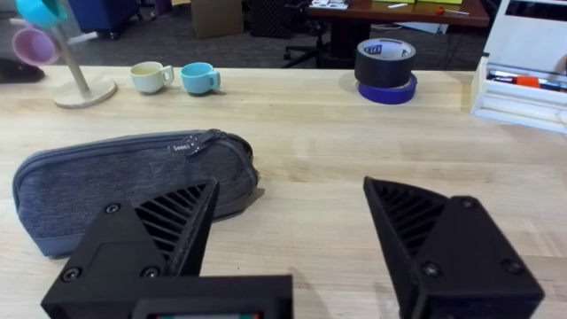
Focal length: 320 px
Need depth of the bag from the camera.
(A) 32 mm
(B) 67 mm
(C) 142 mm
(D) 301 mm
(D)
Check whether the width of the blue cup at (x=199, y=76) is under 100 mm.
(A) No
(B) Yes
(B)
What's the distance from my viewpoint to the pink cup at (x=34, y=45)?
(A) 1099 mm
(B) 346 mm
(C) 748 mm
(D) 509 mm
(D)
